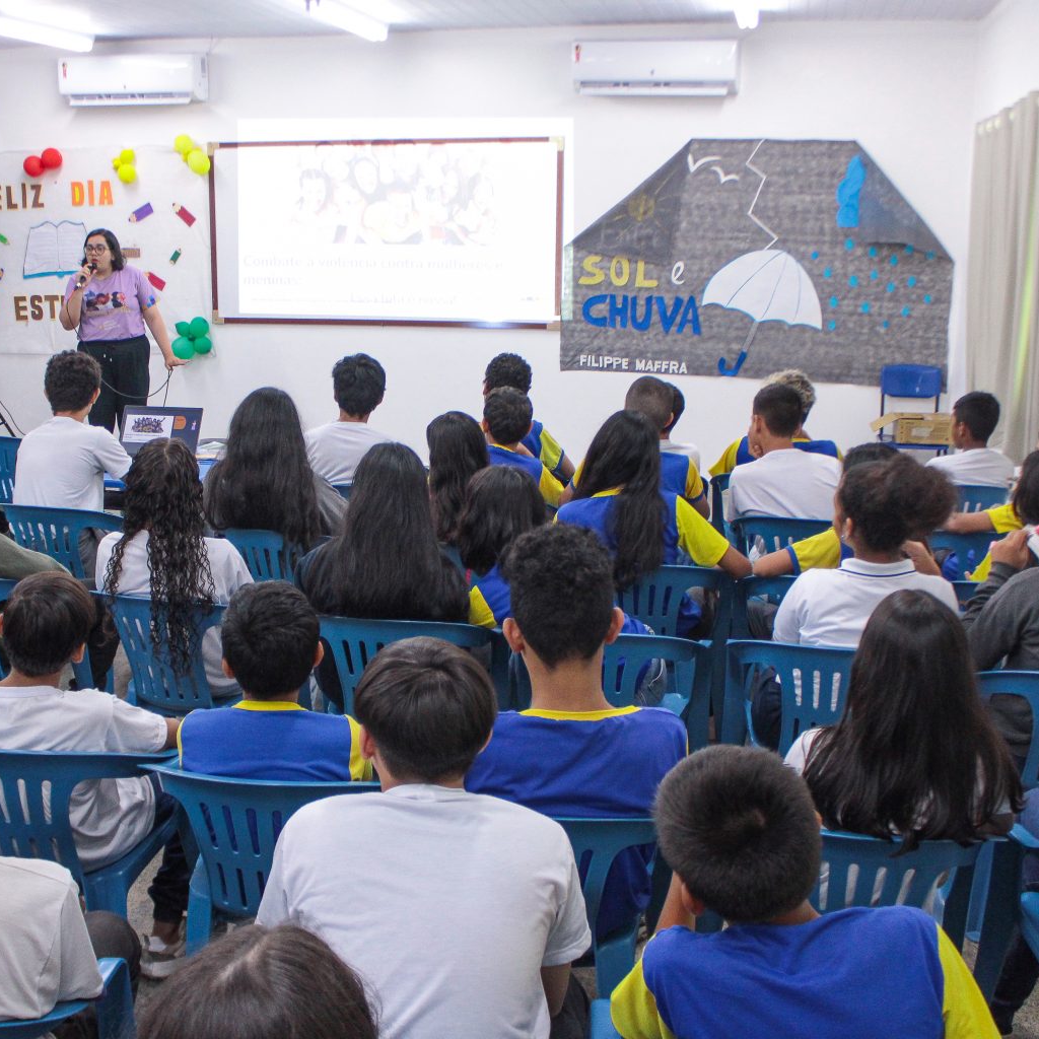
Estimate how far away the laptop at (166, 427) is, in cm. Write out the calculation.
Edges: (121, 431), (199, 431)
True span ≈ 37.7 cm
Span in pixels = 199 − 121 = 78 px
Focal length ≈ 1200 px
Distance from the camera = focal length × true span / span in pixels = 1200 × 37.7 / 78 = 580.0 cm
